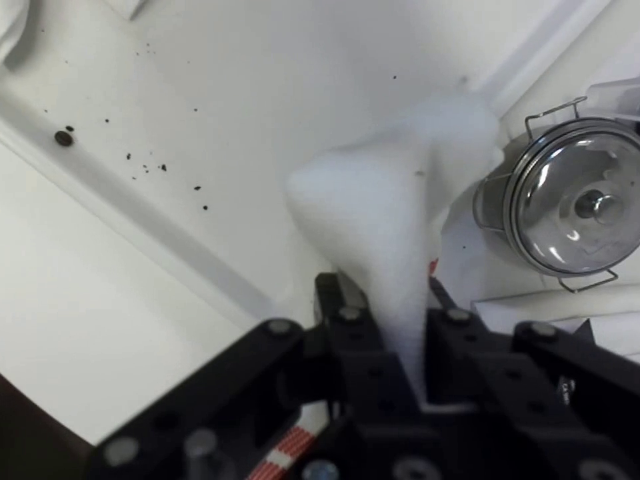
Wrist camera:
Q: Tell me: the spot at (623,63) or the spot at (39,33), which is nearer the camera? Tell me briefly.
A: Going with the spot at (39,33).
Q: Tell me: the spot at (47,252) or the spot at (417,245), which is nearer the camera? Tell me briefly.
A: Going with the spot at (417,245).
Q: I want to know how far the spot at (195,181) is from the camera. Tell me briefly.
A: Around 31.6 centimetres.
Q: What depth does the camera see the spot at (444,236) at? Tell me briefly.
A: About 35.0 centimetres from the camera.
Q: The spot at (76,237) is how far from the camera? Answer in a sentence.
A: That's 31.9 centimetres.
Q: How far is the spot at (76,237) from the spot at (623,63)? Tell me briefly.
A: Just about 37.8 centimetres.
